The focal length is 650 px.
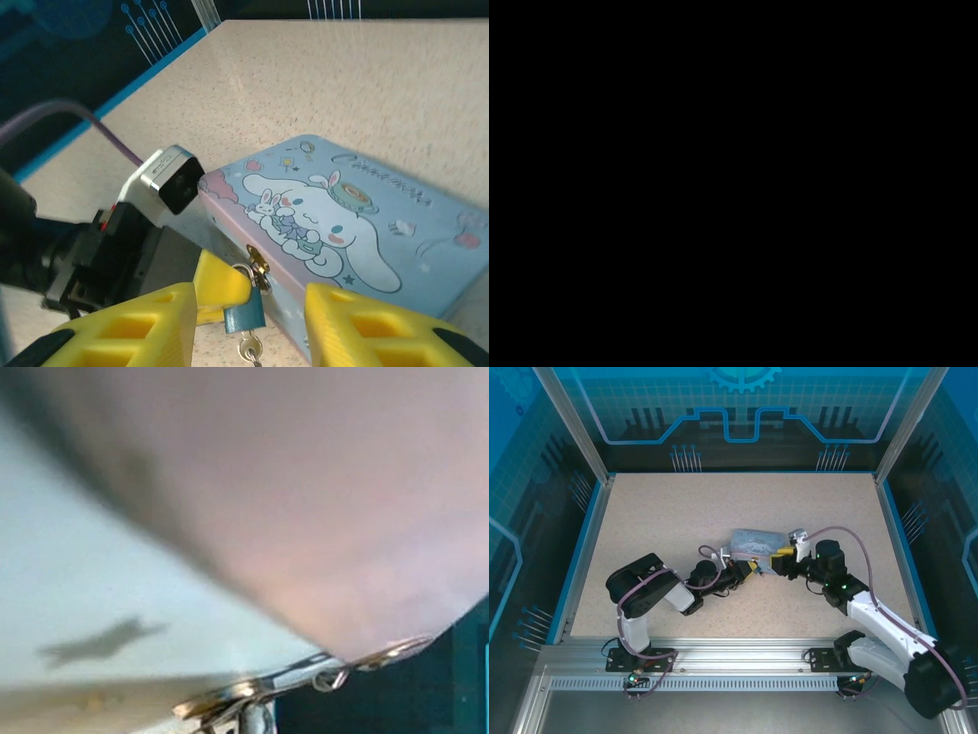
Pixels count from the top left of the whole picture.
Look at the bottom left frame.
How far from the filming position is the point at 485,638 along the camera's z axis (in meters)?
0.635

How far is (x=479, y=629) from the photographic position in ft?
2.086

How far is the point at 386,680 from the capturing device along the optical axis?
0.653 m

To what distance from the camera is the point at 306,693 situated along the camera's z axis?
669 millimetres

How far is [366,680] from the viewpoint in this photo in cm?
65.7

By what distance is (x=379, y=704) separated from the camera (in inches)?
25.72

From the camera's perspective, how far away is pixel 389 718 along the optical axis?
2.135ft

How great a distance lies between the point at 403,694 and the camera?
2.129 ft
